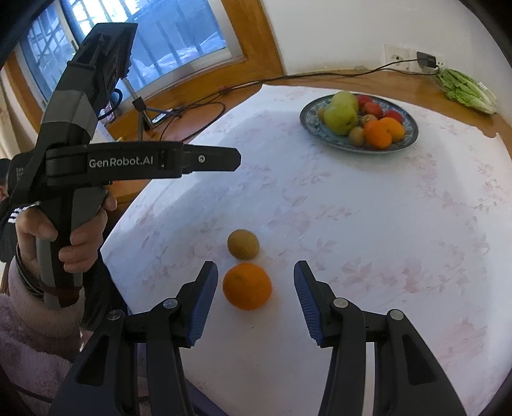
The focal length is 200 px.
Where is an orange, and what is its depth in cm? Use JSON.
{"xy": [246, 285], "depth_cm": 12.6}
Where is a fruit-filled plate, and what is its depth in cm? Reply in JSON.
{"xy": [349, 111], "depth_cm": 19.5}
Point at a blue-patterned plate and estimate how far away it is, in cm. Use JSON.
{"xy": [310, 120], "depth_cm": 25.8}
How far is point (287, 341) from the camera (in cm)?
12.2
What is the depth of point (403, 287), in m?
0.114
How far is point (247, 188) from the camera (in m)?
0.223
